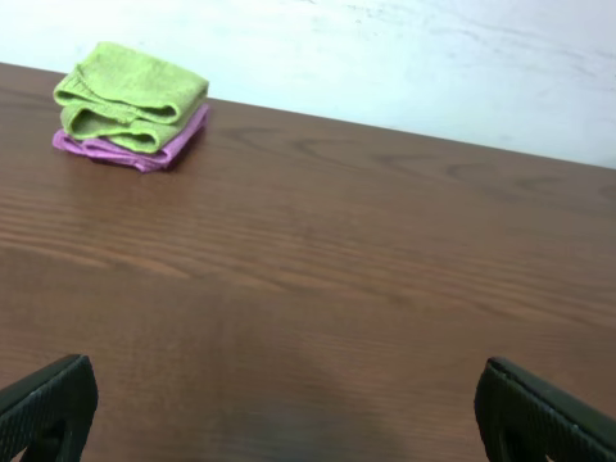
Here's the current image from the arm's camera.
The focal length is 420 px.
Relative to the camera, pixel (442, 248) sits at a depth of 421 millimetres.
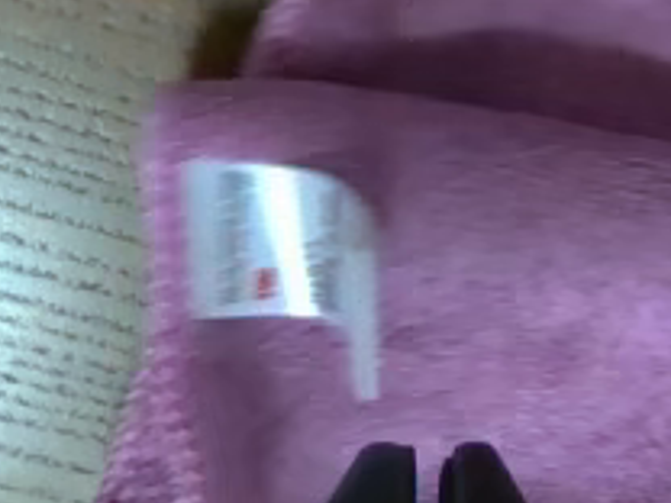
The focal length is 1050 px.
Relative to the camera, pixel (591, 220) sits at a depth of 154 millimetres.
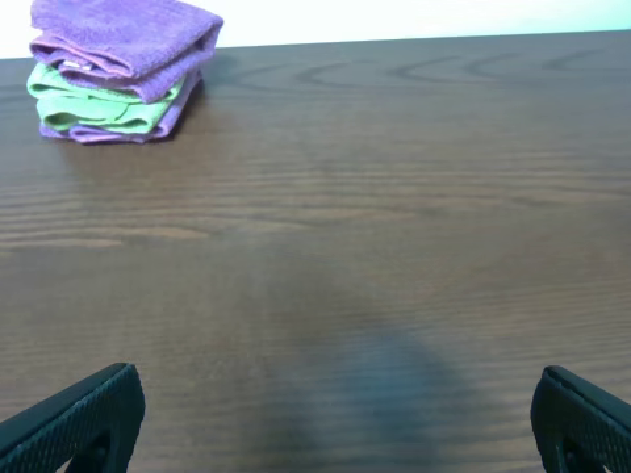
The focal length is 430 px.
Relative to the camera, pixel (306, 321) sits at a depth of 265 millimetres.
